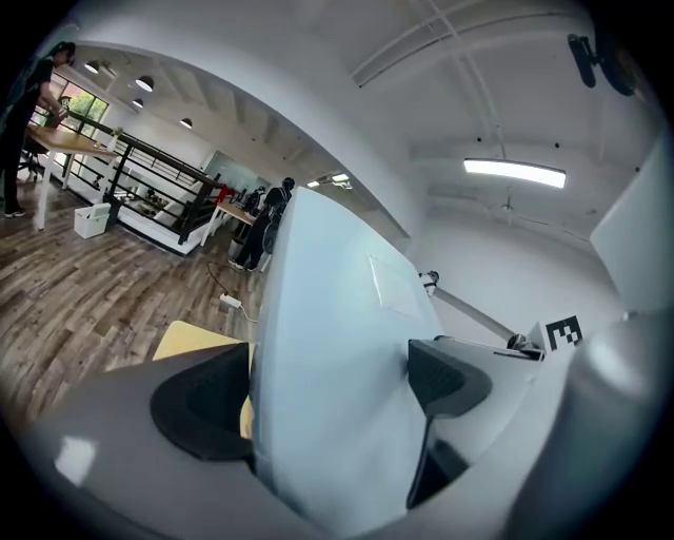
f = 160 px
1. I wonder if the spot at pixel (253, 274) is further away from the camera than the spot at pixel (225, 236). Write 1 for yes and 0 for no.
0
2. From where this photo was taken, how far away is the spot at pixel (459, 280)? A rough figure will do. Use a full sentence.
The camera sees the spot at pixel (459, 280) at a depth of 2.4 m.
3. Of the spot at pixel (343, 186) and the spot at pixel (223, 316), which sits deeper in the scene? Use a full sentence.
Between the spot at pixel (343, 186) and the spot at pixel (223, 316), the greater distance from the camera belongs to the spot at pixel (343, 186).
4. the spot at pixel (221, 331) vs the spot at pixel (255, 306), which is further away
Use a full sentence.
Of the spot at pixel (221, 331) and the spot at pixel (255, 306), the more distant from the viewpoint is the spot at pixel (255, 306).
